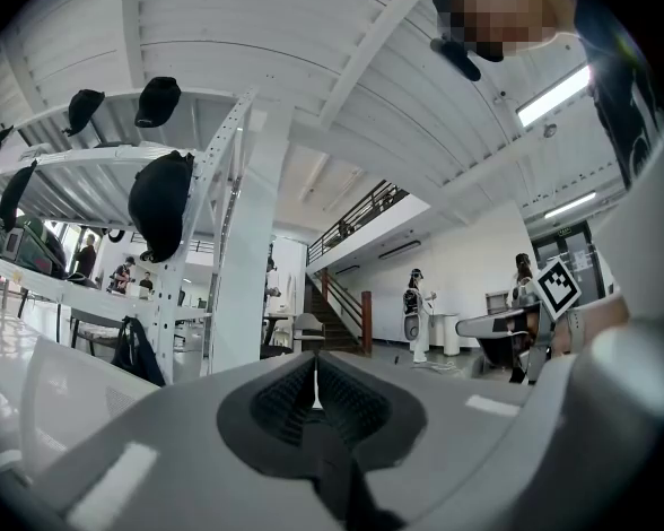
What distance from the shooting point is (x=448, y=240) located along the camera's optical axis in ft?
11.159

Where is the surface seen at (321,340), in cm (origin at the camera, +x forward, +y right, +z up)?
(257.0, -16.1, -119.9)

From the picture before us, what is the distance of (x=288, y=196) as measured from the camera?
598.4cm

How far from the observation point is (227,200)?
36.70 inches

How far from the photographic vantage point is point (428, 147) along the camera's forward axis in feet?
5.711

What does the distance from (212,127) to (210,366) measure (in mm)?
1147

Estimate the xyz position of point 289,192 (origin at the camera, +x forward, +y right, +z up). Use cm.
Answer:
(588.6, -152.9, 269.8)

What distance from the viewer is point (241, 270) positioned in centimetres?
75.3

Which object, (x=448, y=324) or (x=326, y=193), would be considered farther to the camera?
(x=326, y=193)

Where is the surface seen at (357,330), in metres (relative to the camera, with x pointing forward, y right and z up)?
(4.200, 0.666, -1.665)

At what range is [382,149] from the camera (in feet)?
5.925

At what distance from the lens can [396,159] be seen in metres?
1.923

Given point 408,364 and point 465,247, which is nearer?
point 408,364

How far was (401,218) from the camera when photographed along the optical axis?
3141 mm

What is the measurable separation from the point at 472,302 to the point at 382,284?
2417 millimetres

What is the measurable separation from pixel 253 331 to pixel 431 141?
2570 millimetres

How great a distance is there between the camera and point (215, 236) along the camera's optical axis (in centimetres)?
69.4

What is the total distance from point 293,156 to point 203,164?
542.4 cm

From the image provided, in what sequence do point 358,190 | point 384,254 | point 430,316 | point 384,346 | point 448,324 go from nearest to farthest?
1. point 448,324
2. point 430,316
3. point 384,346
4. point 384,254
5. point 358,190

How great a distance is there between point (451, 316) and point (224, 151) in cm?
374.0

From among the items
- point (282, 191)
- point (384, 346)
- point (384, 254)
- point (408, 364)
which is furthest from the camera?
point (282, 191)

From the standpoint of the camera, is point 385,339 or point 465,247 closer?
point 465,247

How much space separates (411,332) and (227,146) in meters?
3.559
